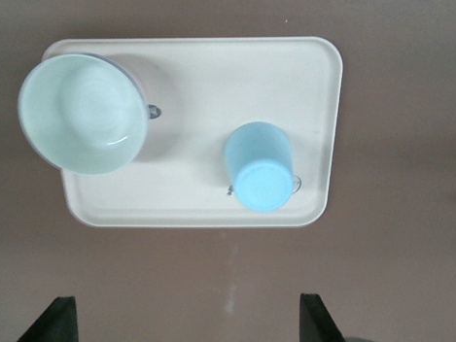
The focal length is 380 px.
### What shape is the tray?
Rectangle with rounded corners

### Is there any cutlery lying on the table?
No, none

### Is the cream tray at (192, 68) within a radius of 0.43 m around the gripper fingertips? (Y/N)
Y

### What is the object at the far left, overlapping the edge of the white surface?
A pale, wide cup

